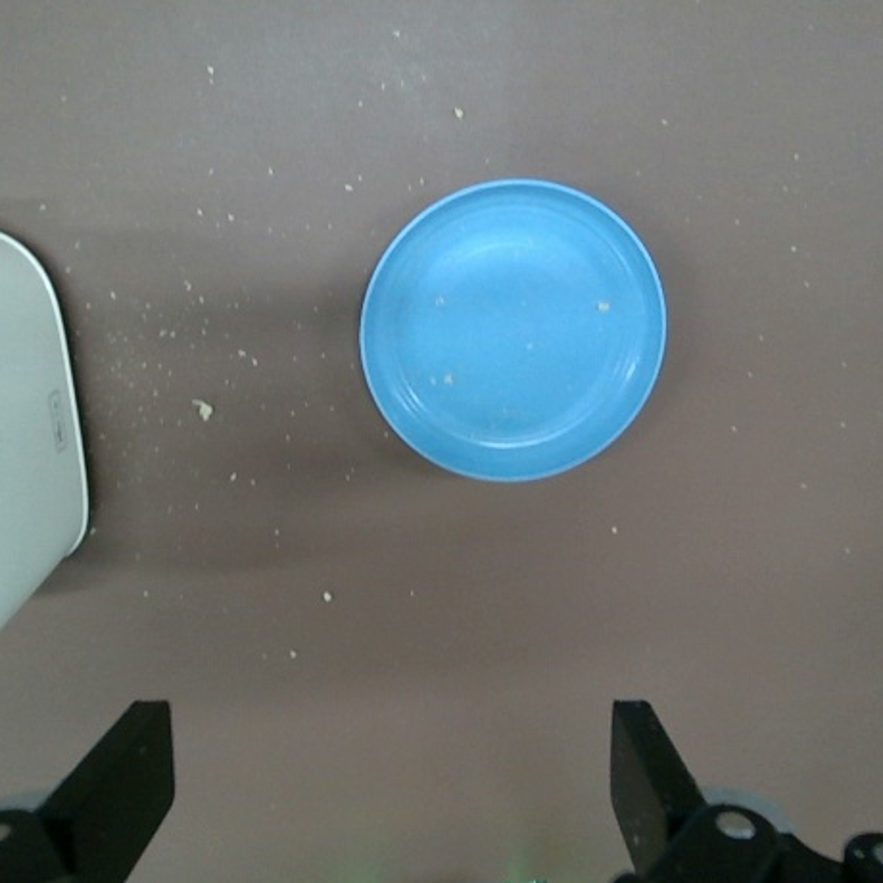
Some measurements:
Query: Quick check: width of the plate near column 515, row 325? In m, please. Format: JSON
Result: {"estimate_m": 0.198}
